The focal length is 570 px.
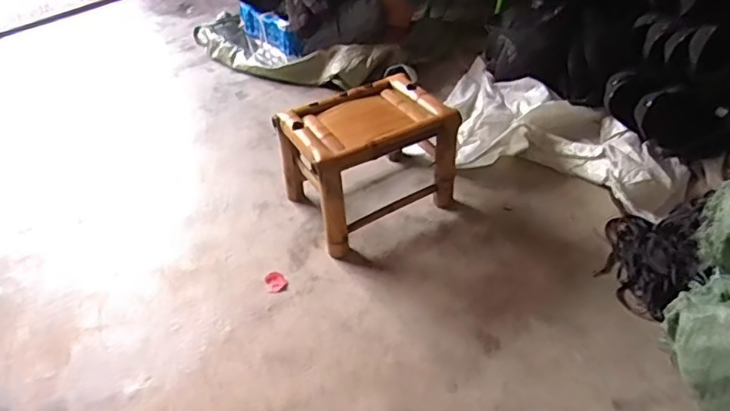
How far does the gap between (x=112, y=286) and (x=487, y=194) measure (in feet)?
3.06

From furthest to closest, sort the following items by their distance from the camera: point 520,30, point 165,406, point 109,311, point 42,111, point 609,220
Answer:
point 42,111 > point 520,30 > point 609,220 > point 109,311 > point 165,406

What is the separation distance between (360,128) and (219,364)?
23.65 inches

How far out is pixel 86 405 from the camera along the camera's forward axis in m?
1.07

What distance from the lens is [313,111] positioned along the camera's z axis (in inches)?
53.63

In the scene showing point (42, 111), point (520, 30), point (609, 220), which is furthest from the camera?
point (42, 111)

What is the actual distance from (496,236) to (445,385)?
42.3cm

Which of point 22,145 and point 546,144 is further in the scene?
point 22,145

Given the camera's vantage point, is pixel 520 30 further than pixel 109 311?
Yes

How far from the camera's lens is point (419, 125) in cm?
131.2

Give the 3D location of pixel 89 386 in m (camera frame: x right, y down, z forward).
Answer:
(-0.538, 0.353, 1.098)

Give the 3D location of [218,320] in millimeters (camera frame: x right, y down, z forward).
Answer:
(-312, 244, 1207)

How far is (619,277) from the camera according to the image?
1251 mm

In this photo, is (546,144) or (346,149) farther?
(546,144)

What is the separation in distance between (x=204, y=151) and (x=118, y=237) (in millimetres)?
408

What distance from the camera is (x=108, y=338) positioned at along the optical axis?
117.4 cm

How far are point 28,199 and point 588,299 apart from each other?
150.5 centimetres

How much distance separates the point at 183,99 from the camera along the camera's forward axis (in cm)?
199.5

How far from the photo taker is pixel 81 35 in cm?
246.9

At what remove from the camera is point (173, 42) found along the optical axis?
7.636ft

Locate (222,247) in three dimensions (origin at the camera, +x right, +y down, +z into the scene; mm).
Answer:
(-351, 104, 1393)

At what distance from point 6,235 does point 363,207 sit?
36.84 inches

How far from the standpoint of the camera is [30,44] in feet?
7.83
